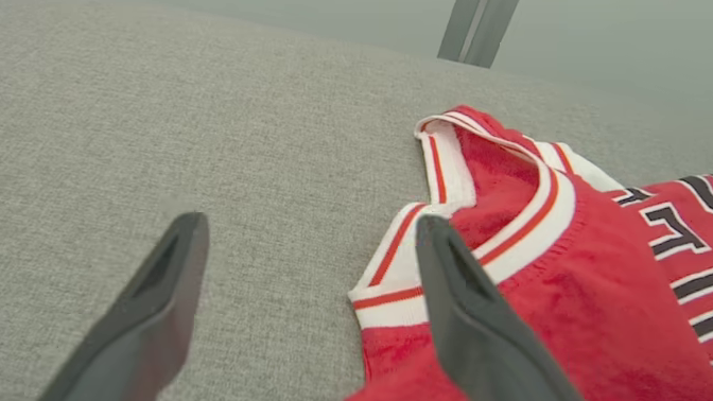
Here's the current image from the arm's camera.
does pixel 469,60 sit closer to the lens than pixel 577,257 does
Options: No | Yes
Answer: No
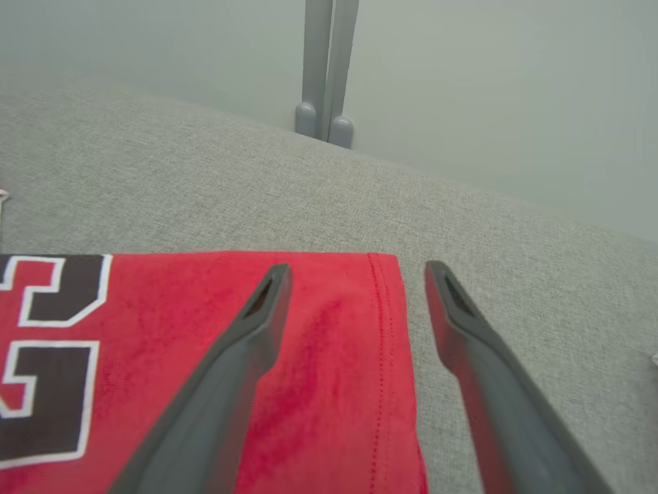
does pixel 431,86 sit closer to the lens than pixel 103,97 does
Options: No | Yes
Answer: No
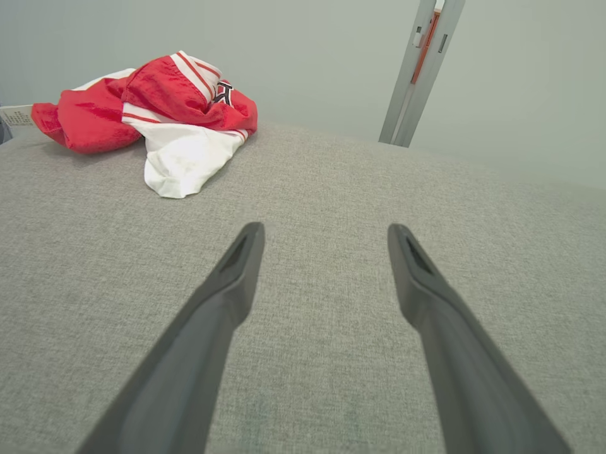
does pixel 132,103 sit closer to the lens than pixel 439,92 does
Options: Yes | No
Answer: Yes
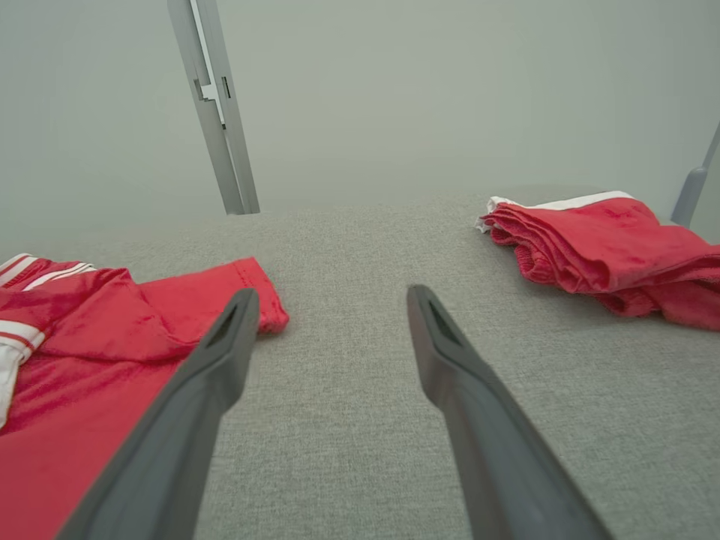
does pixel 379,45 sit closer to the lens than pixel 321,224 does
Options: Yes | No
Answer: No
